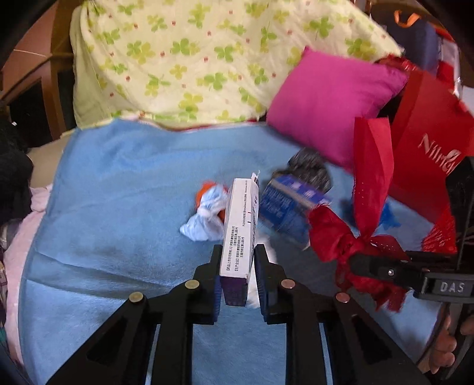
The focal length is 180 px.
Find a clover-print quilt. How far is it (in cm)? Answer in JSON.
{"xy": [177, 63], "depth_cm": 59.0}
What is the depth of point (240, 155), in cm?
42.2
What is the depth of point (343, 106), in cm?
34.9
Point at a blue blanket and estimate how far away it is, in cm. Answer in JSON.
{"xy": [109, 240], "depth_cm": 22.5}
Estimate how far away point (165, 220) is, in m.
0.264
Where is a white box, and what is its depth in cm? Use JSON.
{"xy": [242, 206], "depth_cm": 13.3}
